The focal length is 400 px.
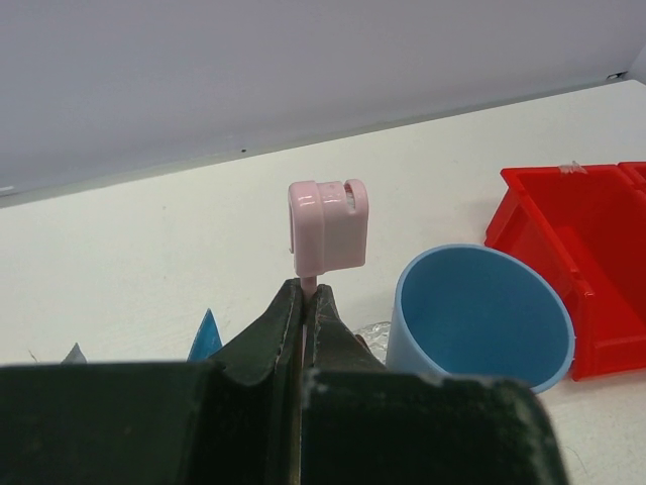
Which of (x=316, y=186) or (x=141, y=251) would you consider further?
(x=141, y=251)

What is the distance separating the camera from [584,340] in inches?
11.00

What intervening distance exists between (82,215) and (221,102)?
0.648 ft

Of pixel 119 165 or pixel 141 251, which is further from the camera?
pixel 119 165

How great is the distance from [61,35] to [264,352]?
41.5cm

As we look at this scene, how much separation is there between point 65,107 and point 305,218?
16.36 inches

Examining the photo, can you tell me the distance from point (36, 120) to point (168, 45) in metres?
0.155

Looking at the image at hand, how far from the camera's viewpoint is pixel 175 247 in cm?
38.3

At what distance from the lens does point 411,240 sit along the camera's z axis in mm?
405

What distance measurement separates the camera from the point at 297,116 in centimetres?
52.0

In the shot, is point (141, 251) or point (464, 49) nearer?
point (141, 251)

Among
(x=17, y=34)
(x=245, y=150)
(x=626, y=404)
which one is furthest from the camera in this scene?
(x=245, y=150)

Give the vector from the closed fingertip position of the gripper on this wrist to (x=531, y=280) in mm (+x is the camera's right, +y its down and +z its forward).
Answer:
(120, 1, 65)

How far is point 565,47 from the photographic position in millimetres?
617

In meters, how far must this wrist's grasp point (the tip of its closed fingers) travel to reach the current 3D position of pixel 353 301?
0.209

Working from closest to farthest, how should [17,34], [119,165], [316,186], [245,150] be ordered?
[316,186] → [17,34] → [119,165] → [245,150]

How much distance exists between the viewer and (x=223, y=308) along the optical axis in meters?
0.342

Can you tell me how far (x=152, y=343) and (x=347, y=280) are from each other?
17.4 cm

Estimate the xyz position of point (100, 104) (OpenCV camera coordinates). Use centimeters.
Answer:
(-23.2, -15.0, 41.4)

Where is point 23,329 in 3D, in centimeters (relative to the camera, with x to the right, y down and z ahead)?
(-24.1, 6.7, 31.8)

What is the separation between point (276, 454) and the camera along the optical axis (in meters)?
0.064

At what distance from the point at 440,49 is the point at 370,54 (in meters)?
0.107

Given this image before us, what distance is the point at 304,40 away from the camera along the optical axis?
448mm

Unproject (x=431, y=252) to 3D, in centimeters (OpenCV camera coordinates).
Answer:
(6.1, 0.3, 21.9)

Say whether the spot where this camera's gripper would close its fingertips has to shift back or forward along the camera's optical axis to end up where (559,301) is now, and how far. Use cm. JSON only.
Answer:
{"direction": "forward", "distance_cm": 5.3}

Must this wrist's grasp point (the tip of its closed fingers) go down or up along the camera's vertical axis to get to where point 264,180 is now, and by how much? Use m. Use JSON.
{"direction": "up", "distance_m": 0.093}

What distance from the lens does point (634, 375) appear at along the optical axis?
319 mm
